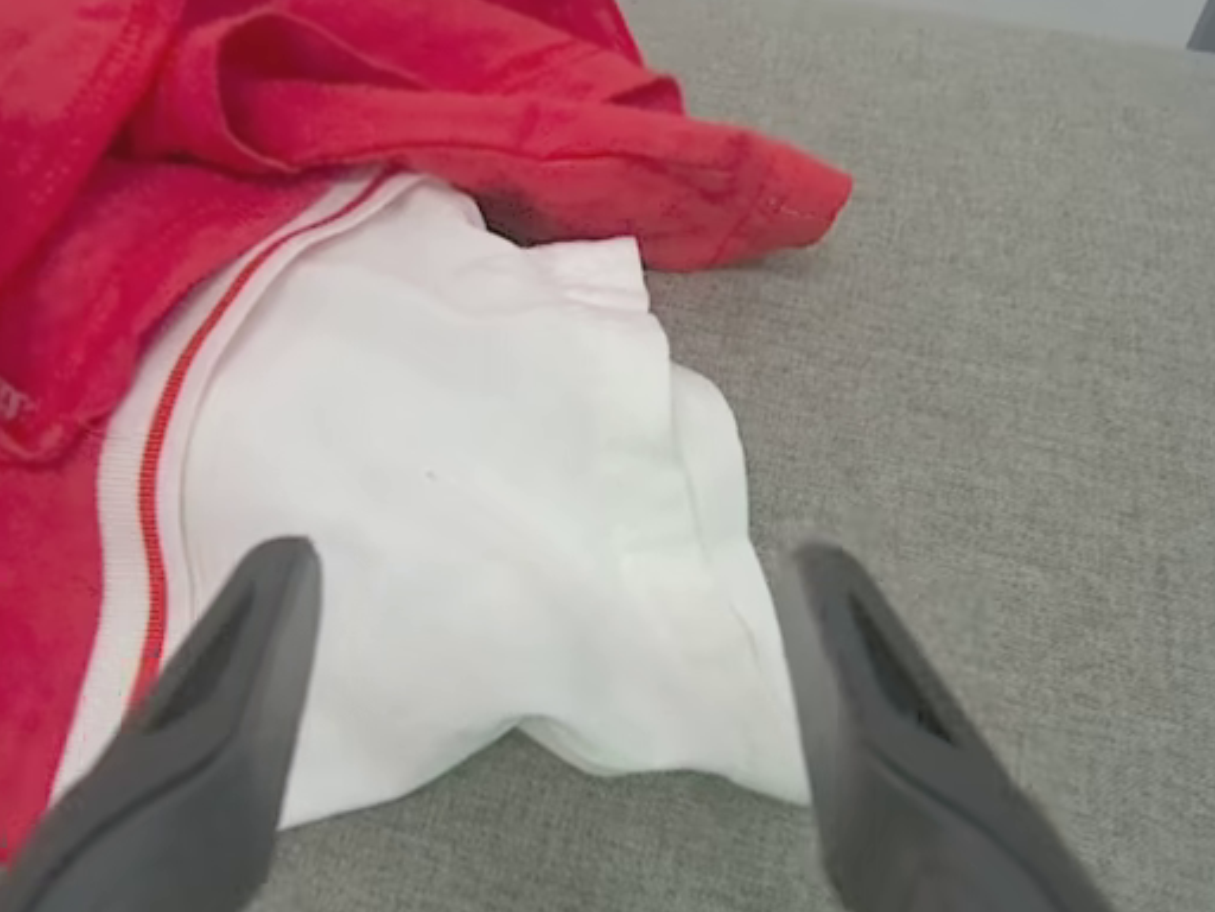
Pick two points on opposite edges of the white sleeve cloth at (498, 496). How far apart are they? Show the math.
Real span ≈ 10.1 cm
Edge pixels: (178, 510), (743, 486)
Span in pixels = √((743 - 178)² + (510 - 486)²) = 566 px
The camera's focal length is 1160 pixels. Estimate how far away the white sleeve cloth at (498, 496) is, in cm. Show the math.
Depth = focal length × real span / span in pixels = 1160 × 10.1 / 566 = 20.7 cm
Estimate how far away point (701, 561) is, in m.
0.199
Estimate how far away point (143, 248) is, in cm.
21.6
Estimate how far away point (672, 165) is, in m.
0.232
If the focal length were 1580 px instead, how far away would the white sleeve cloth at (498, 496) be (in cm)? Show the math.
Depth = focal length × real span / span in pixels = 1580 × 10.1 / 566 = 28.2 cm
